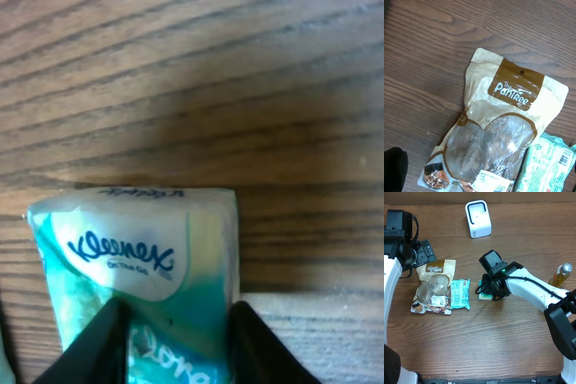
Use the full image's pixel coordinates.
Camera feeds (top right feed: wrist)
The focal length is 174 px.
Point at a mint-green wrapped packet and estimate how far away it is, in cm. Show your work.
Position in the image: (548, 164)
Opposite edges: (524, 159), (567, 176)
Apparent size = sqrt((567 - 524)**2 + (176 - 159)**2) = 46 px
True size ~ 7.3 cm
Depth = focal length * true size / apparent size = 174 * 7.3 / 46 = 27.6 cm
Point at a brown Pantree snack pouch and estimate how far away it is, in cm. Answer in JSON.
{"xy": [499, 128], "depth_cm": 24.6}
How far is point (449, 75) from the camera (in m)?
0.271
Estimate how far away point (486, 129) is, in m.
0.240
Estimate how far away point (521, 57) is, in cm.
27.8
